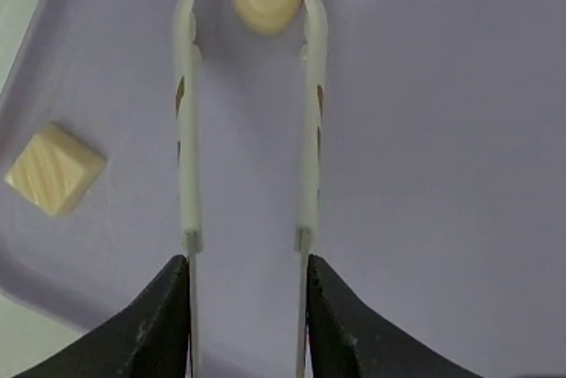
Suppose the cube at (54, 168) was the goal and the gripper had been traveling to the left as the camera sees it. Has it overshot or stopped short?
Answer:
Stopped short
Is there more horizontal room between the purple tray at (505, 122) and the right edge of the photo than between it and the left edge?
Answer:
No
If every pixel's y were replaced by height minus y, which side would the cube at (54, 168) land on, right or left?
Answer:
Left
